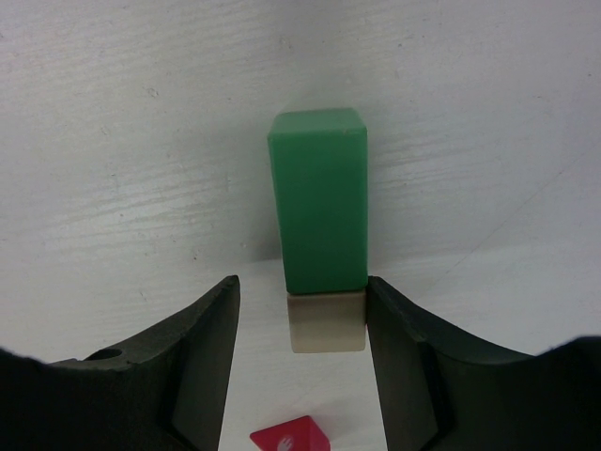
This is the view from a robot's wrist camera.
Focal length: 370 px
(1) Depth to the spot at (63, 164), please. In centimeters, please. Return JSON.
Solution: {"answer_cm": 14.0}
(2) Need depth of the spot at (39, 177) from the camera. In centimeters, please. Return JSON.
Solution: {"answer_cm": 14.2}
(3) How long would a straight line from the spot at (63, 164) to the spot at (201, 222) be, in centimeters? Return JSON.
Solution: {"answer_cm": 5.6}
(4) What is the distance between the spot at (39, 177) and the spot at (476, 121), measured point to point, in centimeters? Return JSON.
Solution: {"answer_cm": 16.7}
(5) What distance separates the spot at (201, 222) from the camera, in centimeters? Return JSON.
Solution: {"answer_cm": 15.2}
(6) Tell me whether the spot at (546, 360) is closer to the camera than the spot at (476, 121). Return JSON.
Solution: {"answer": true}
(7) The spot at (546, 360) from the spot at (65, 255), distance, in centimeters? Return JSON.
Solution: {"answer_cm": 17.8}
